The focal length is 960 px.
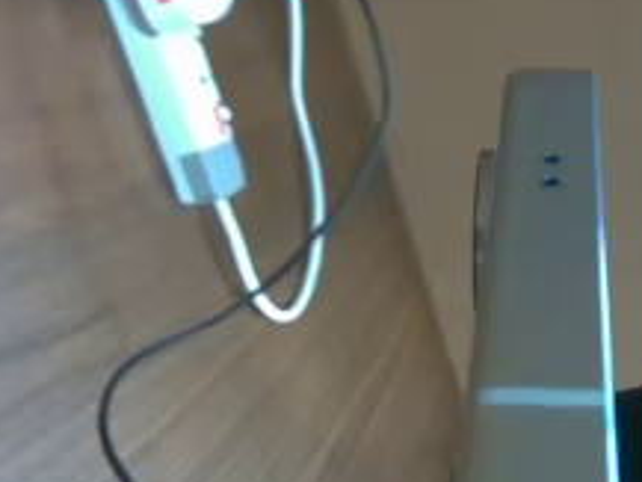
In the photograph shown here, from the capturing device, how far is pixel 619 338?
38.32 inches

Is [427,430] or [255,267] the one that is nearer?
[255,267]

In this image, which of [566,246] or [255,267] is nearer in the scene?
[566,246]

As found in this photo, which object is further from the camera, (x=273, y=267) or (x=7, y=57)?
(x=273, y=267)

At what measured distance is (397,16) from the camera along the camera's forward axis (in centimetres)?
95.6

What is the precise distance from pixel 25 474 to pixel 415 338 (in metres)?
0.552

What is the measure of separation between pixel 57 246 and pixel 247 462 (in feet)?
0.618

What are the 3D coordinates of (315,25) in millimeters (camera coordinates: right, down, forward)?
(-1, -194, 893)

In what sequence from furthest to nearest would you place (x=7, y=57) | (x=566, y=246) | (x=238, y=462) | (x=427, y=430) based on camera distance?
1. (x=427, y=430)
2. (x=238, y=462)
3. (x=7, y=57)
4. (x=566, y=246)

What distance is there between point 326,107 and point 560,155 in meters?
0.767

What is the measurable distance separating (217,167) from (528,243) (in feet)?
1.716

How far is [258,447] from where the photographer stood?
2.038ft

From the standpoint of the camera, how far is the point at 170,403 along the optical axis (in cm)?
54.8

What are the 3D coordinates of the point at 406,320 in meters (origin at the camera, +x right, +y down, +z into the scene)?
(0.086, 0.078, 0.941)

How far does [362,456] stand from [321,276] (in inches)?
5.76

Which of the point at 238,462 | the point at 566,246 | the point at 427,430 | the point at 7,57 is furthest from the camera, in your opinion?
the point at 427,430

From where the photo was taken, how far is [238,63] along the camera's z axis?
0.726 meters

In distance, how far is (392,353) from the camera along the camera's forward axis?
884 millimetres

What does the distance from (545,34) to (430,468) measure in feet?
1.418

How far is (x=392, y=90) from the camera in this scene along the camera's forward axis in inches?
38.64

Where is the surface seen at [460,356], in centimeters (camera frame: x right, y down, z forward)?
(15.3, 12.6, 104.4)

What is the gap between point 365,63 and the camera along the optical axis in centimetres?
98.7

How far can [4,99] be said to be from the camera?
1.607 feet
